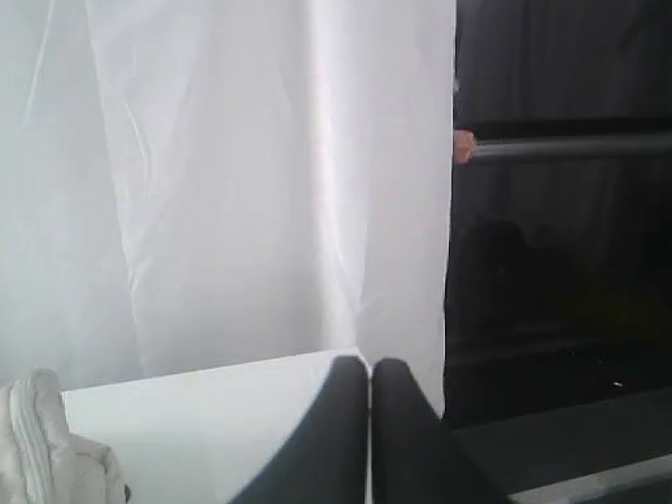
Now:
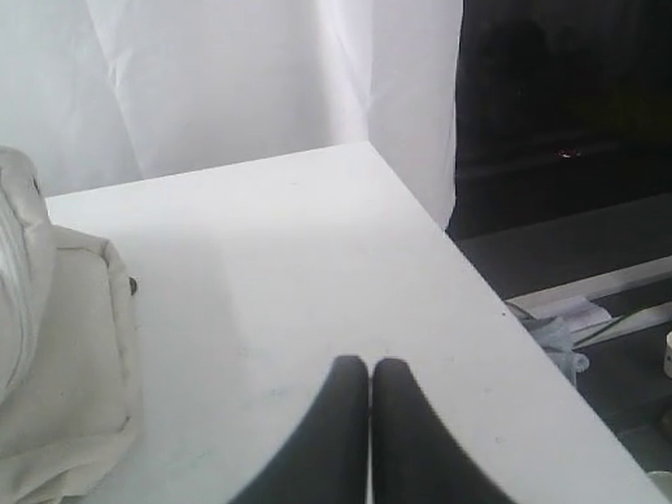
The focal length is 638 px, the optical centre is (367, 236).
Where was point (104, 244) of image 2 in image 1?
[105, 451]
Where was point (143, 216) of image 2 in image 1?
[142, 417]
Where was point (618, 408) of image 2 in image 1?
out of view
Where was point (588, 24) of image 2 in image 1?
[562, 226]
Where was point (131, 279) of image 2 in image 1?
[126, 486]
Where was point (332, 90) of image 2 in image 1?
[327, 297]
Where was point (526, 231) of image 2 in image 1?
[508, 424]
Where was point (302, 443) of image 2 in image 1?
on the gripper
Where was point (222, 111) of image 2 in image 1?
[225, 313]
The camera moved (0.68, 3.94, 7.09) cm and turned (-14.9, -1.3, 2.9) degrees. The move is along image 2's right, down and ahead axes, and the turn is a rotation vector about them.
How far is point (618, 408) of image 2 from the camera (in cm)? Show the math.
Same point in image 1: out of view, so can't triangulate
Depth: about 128.4 cm
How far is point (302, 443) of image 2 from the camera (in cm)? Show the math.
Same point in image 1: it moves with the camera, so can't triangulate
Depth: about 8.6 cm
